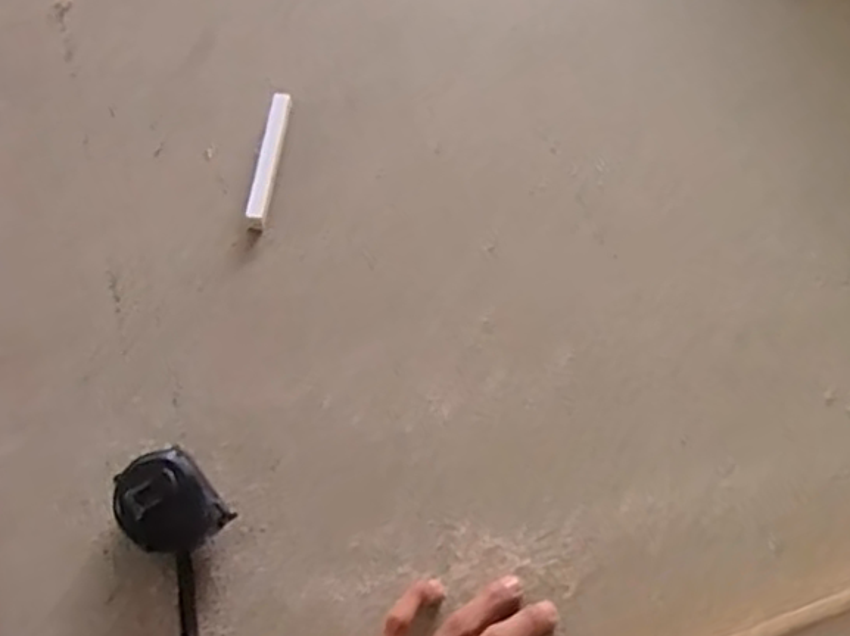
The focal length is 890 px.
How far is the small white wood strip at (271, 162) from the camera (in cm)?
73.9
